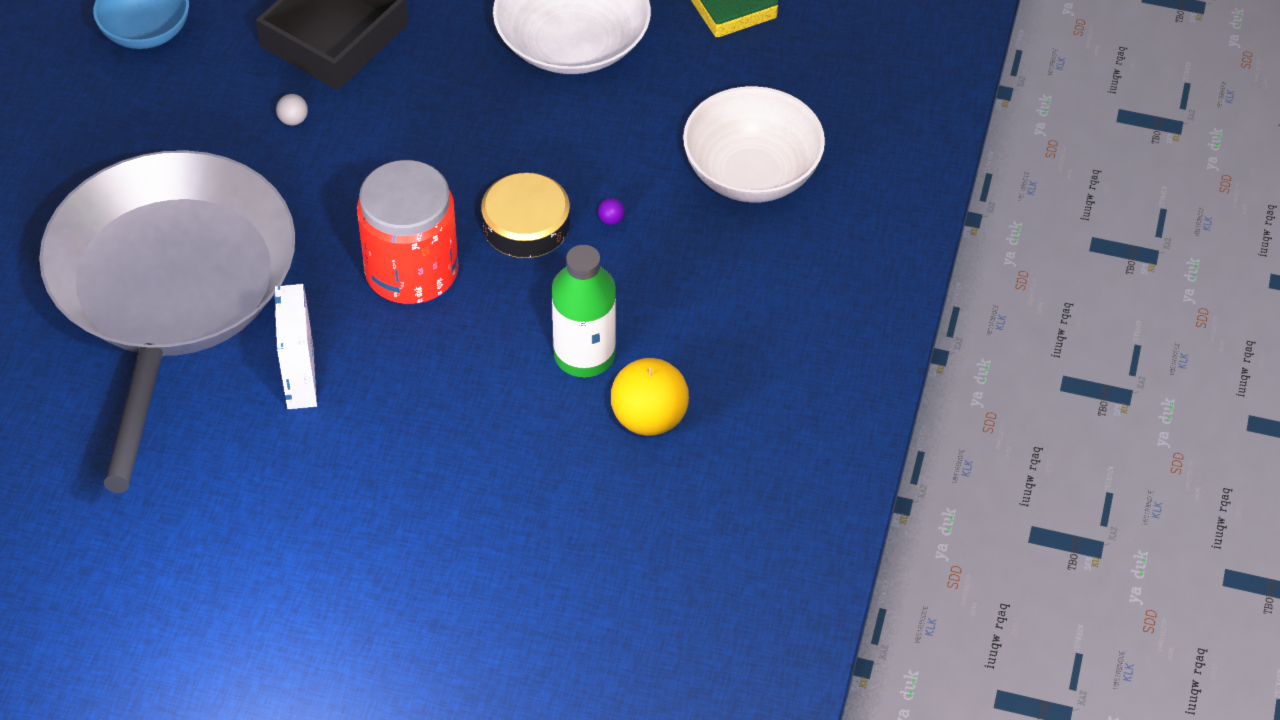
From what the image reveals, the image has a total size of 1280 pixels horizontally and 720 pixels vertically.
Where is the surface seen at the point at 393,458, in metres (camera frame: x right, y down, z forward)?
(-0.224, 0.090, 2.389)

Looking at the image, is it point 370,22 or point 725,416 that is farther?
point 370,22

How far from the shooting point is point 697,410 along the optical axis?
242.4 centimetres

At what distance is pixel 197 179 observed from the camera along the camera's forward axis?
2557 millimetres

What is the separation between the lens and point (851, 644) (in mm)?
2276

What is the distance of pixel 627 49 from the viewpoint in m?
2.635

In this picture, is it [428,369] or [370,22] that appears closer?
[428,369]

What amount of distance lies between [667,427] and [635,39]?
48.1cm

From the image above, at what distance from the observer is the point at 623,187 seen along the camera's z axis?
258.5 centimetres

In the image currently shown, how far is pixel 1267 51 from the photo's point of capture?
379.0 cm

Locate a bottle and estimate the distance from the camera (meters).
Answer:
[583, 314], 2.369 meters

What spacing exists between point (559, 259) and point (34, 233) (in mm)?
510

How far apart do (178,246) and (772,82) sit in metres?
0.621

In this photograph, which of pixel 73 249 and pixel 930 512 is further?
pixel 930 512

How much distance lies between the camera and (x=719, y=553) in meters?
2.330

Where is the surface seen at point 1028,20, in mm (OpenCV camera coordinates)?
(566, -495, 3823)

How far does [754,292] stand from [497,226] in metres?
0.254

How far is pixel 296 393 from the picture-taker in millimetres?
2402
